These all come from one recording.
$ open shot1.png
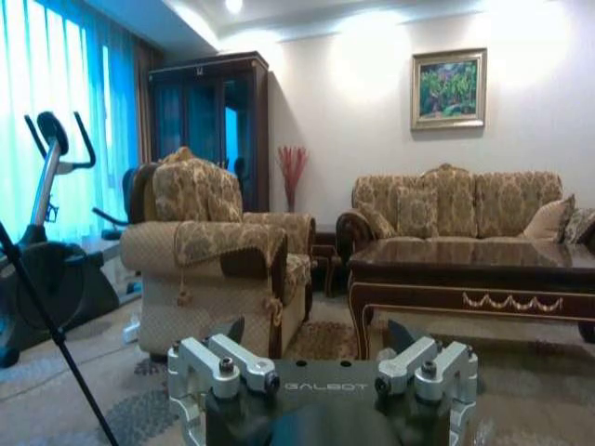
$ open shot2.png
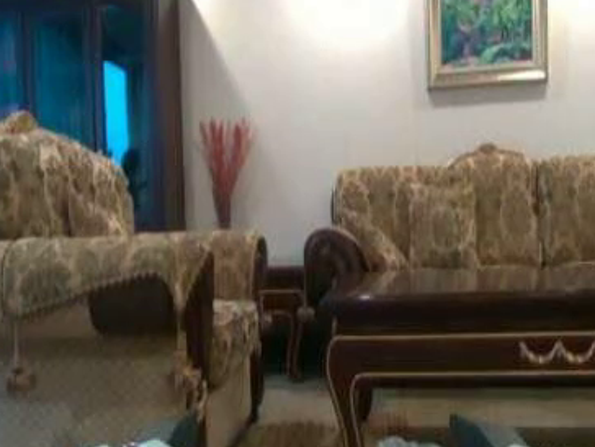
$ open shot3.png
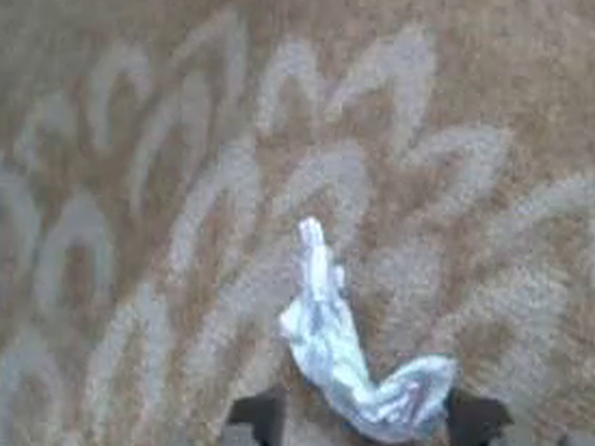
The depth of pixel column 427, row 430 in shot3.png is 0.22 metres.
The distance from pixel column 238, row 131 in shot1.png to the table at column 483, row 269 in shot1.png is 2.98 metres.
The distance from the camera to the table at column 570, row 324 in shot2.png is 1.61 metres.
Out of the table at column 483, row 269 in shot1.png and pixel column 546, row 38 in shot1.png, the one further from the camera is pixel column 546, row 38 in shot1.png.
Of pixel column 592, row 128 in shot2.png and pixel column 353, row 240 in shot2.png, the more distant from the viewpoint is pixel column 592, row 128 in shot2.png.
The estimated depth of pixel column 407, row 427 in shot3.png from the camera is 0.22 metres.
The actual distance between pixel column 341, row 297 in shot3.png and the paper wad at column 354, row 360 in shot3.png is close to 0.02 metres.
